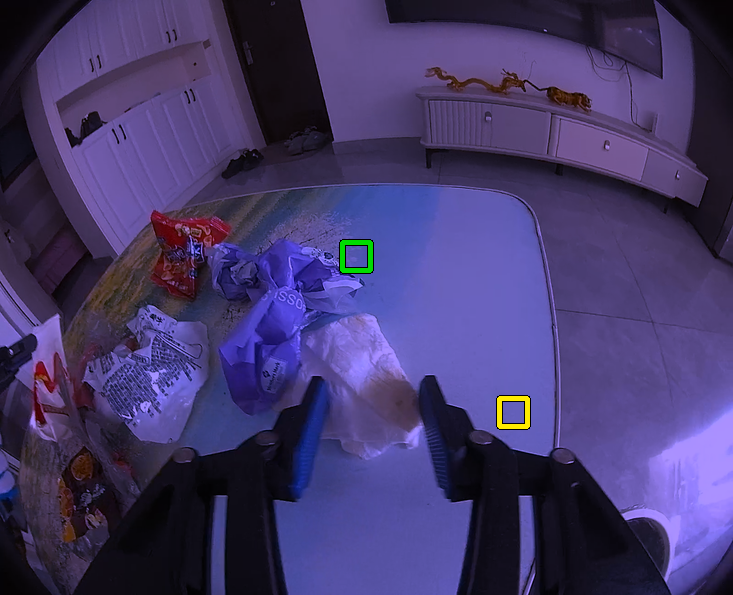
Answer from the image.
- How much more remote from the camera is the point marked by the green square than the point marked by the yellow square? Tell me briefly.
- Looks like 0.082 m.
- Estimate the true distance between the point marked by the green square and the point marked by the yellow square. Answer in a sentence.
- I'd say 0.141 m.
